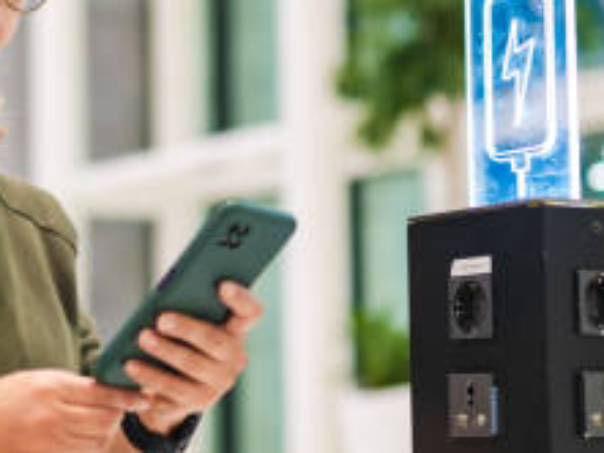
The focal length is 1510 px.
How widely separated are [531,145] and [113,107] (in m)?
7.44

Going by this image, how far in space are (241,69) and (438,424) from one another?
7164mm

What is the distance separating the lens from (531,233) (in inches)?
52.2

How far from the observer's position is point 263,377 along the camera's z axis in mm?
8307

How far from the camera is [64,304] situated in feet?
4.47

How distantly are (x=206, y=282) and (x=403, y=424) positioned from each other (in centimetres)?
433

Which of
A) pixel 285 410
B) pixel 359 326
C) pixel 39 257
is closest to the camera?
pixel 39 257

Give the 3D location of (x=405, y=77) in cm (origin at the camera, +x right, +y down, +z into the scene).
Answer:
(36, -53, 548)

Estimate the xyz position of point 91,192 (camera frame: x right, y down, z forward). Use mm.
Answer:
(-1148, -187, 8216)

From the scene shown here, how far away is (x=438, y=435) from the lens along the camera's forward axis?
1398mm

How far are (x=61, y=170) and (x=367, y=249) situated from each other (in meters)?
1.88

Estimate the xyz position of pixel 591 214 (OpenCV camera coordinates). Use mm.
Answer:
(251, -11, 1366)

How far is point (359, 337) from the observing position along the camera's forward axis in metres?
5.44

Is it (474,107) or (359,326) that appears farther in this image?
(359,326)

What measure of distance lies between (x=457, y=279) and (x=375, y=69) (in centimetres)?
433

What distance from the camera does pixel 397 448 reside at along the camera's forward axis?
533 centimetres

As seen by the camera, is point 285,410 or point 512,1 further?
point 285,410

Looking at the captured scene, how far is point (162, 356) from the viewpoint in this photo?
40.3 inches

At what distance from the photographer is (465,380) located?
1372 mm

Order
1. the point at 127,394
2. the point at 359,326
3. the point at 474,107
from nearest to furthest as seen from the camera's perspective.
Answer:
1. the point at 127,394
2. the point at 474,107
3. the point at 359,326

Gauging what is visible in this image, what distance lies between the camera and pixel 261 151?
280 inches

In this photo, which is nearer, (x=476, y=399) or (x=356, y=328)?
(x=476, y=399)

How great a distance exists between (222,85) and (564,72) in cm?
723
